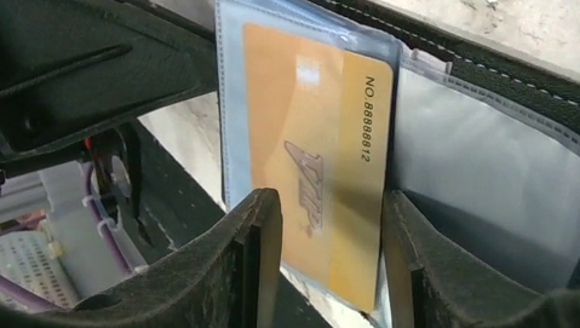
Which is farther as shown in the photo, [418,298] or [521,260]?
[521,260]

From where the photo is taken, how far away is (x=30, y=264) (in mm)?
803

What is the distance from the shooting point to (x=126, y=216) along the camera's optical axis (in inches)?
15.98

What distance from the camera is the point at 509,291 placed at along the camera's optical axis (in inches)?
2.98

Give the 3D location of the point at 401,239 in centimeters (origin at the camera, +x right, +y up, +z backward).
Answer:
(2.3, -1.6, -10.8)

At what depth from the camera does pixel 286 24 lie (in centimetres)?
14.7

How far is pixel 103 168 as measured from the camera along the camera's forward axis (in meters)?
0.403

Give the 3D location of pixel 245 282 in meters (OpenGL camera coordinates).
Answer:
(-0.008, -0.023, -0.107)

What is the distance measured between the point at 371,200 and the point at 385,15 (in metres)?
0.052

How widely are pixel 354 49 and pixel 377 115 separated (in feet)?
0.060

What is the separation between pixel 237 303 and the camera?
10.1cm

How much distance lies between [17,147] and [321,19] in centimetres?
11.4

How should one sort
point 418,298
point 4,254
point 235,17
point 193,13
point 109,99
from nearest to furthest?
point 418,298 → point 235,17 → point 109,99 → point 193,13 → point 4,254

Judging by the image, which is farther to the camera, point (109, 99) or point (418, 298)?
point (109, 99)

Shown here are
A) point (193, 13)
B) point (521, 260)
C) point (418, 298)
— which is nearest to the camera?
point (418, 298)

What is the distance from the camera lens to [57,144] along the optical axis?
190 mm

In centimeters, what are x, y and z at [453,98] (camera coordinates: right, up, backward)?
(3.8, 1.5, -11.8)

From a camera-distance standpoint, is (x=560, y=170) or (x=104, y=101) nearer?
(x=560, y=170)

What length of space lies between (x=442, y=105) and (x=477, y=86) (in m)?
0.011

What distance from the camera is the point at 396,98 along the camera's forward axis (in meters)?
0.131

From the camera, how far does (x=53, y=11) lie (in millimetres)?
173

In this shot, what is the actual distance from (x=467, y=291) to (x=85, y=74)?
0.154 m
